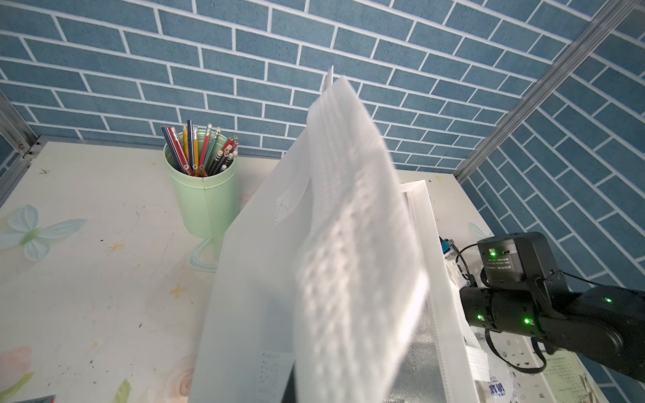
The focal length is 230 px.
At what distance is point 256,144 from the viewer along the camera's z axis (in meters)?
0.599

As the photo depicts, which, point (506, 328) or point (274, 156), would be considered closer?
point (506, 328)

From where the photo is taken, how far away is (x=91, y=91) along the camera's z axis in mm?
451

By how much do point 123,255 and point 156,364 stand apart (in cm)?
18.3

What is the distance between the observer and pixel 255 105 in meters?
0.523

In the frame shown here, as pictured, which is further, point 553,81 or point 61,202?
point 553,81

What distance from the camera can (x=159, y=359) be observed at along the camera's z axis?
321 mm

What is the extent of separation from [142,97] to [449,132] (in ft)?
2.627

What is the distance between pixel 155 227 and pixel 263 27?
40.3cm

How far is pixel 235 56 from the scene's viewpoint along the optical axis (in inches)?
17.49

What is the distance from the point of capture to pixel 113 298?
349 millimetres

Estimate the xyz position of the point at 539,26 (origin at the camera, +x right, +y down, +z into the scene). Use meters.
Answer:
(0.492, -0.390, 0.497)

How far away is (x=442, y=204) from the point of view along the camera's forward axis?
0.691 meters

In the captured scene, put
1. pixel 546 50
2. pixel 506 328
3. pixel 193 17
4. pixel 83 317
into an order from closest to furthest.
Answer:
pixel 506 328
pixel 83 317
pixel 193 17
pixel 546 50

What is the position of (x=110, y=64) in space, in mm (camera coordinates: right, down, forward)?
(-385, -267, 424)

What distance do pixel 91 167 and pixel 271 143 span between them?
0.382 meters

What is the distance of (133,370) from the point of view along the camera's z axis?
0.308 m

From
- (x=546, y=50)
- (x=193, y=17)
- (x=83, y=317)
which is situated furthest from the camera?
(x=546, y=50)

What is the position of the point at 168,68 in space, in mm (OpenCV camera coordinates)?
(-287, -272, 442)

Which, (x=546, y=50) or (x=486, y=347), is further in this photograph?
(x=546, y=50)

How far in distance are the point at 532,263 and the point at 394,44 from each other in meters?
0.452

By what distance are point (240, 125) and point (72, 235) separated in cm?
37.2

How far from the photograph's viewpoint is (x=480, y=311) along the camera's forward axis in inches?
12.53
